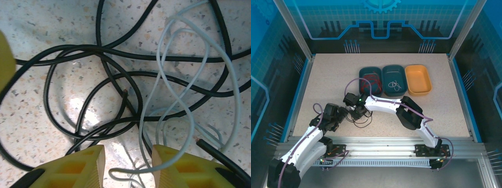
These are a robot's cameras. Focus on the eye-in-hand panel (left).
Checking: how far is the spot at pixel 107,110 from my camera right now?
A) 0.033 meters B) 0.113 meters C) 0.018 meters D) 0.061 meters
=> B) 0.113 meters
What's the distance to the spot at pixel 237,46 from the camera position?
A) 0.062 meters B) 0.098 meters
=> B) 0.098 meters
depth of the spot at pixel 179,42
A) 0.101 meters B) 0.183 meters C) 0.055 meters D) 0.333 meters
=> A) 0.101 meters
